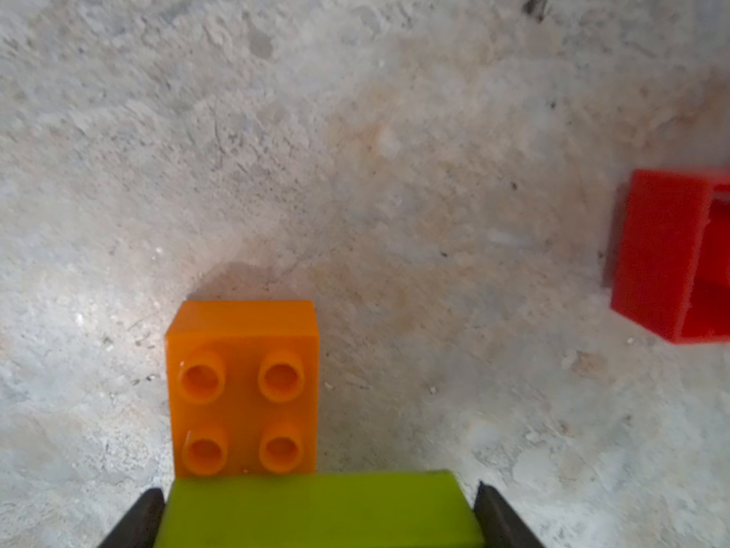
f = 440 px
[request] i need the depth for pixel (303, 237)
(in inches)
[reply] 4.1 in.
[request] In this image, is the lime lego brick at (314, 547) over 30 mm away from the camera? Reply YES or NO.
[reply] YES.
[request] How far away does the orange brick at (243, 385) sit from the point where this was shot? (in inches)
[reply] 3.4 in.
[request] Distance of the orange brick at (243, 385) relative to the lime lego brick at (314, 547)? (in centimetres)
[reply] 3.0 cm.
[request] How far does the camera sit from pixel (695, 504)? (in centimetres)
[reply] 14.6 cm.
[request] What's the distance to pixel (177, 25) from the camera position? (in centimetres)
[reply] 9.0 cm.
